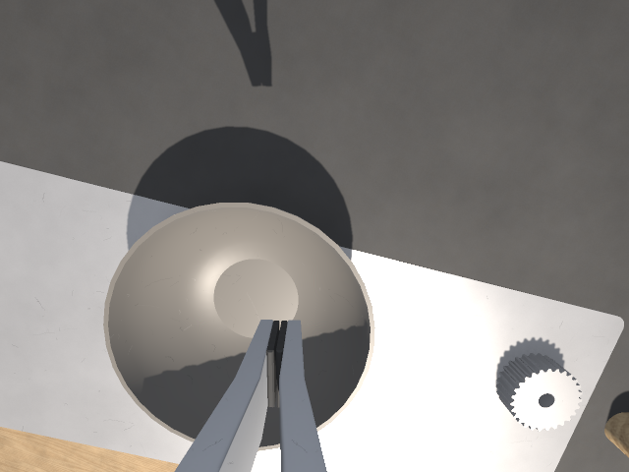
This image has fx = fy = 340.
Operator: The bowl at (217, 305) to the gear at (537, 382), how far? [mm] Digits only.
Robot: 267
Operator: What depth would a depth sensor at the camera report for point (112, 107)? [mm] Digits only.
Robot: 250
Operator: What is the true 3D distance from point (422, 14) to point (112, 107)? [mm] Digits only.
Robot: 235
Operator: Please tell me the depth of the gear at (537, 382) as seen from the camera. [mm] Digits only.
Robot: 272
Operator: I want to know how far the bowl at (217, 305) is from the camera. [mm] Digits only.
Robot: 278
